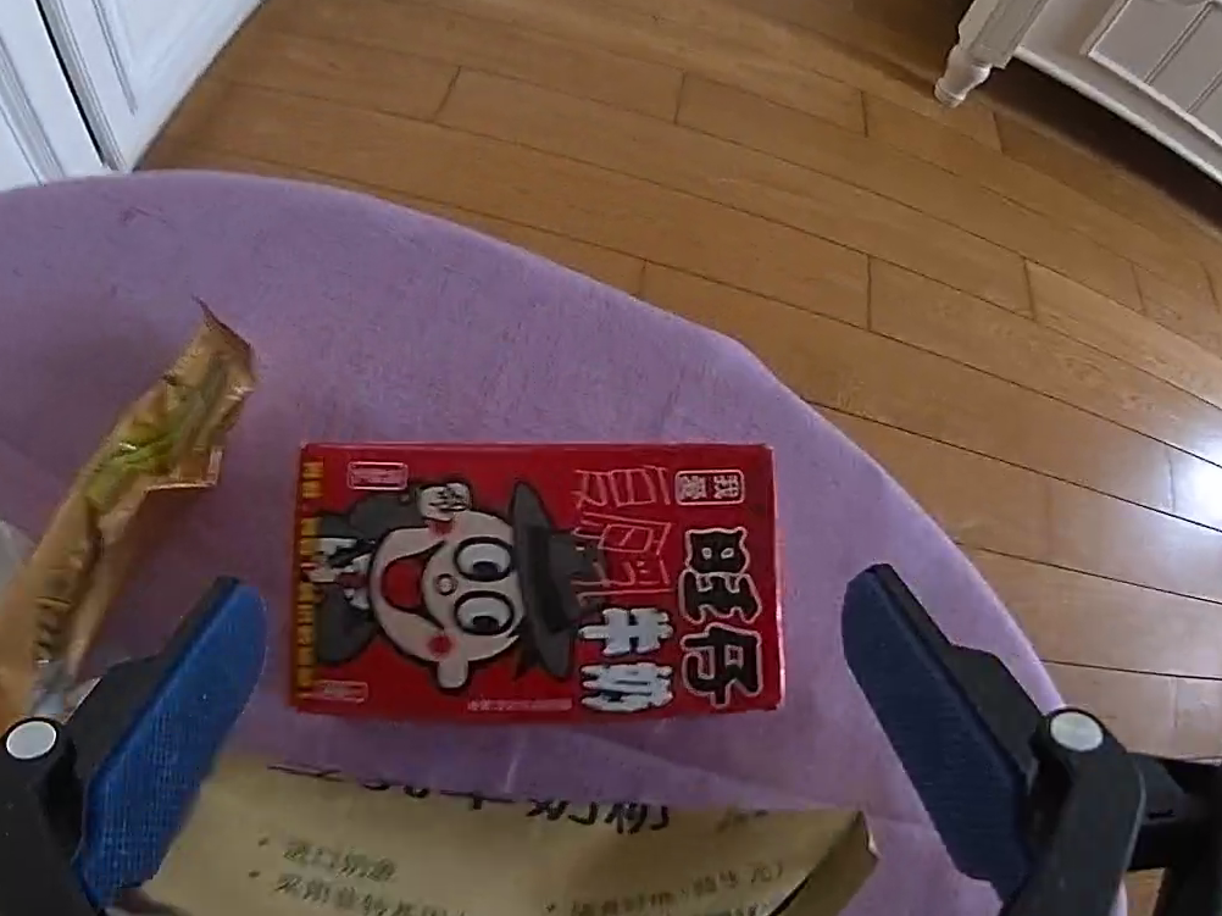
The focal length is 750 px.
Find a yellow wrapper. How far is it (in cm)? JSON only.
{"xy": [167, 445], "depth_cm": 14.2}
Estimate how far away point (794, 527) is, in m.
0.16
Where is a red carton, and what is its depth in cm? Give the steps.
Pixel: (601, 583)
Endpoints: (538, 445), (538, 719)
Apparent size = 719 - 445 = 274 px
Actual size ≈ 4.7 cm
Depth = focal length × actual size / apparent size = 750 × 4.7 / 274 = 12.9 cm
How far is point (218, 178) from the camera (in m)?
0.18
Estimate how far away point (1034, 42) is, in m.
0.99
